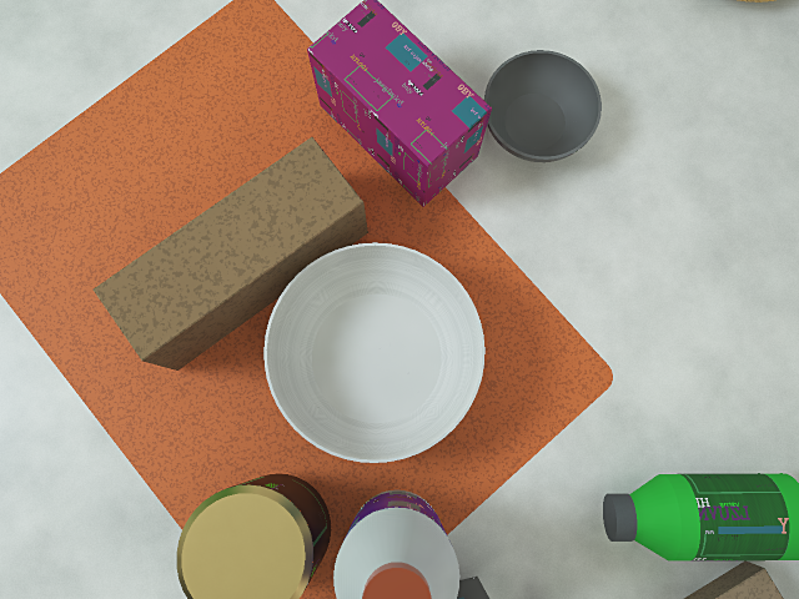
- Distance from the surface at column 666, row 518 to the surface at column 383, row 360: 21.0 cm
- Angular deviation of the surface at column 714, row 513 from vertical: 79 degrees
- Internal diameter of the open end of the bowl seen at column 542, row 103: 8.1 cm
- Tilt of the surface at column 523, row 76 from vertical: 38 degrees
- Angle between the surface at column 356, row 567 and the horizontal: 63 degrees
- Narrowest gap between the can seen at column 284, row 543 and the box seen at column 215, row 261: 9.5 cm
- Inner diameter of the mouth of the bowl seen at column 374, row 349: 13.9 cm
